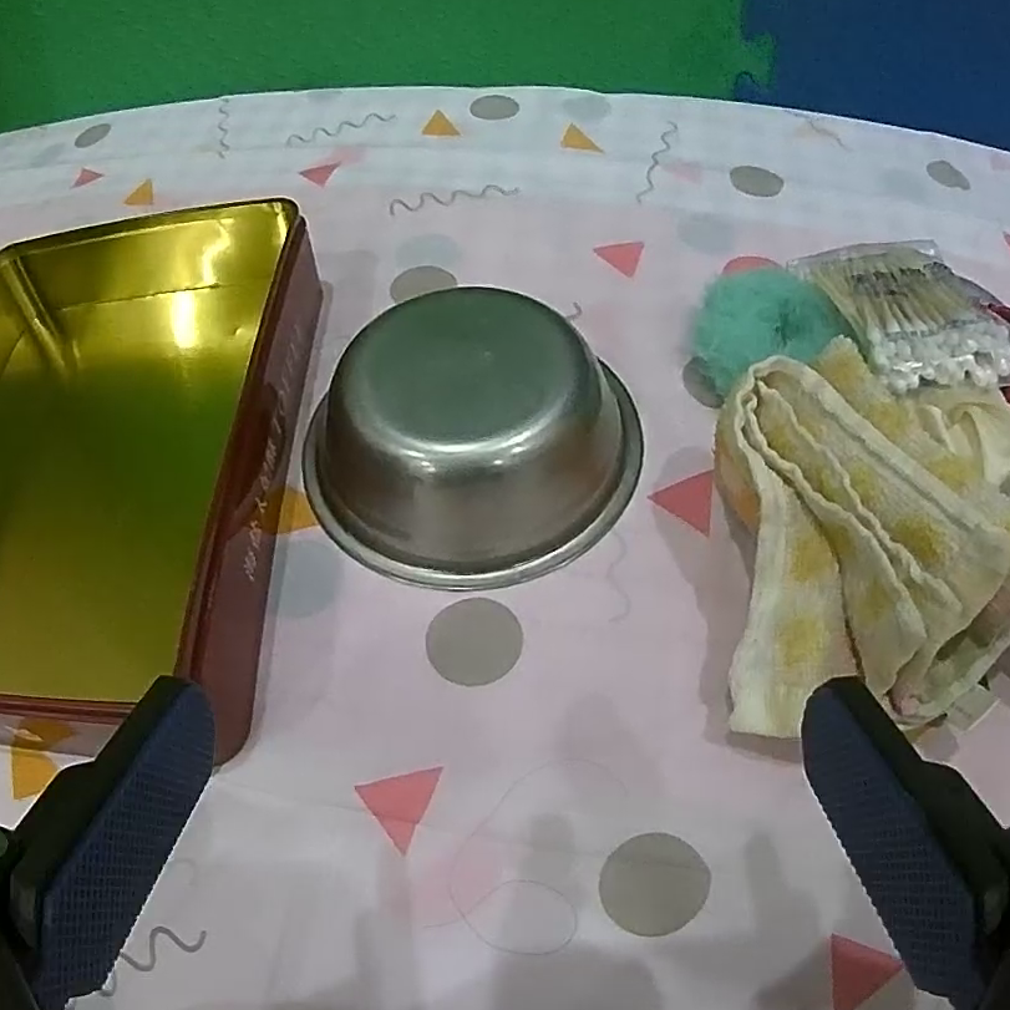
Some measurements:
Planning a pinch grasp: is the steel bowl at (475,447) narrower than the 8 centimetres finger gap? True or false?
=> false
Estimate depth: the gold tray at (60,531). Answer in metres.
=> approximately 0.276 metres
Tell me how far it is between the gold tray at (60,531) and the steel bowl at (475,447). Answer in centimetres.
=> approximately 17.9 centimetres
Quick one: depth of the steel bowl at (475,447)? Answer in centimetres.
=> approximately 24.5 centimetres
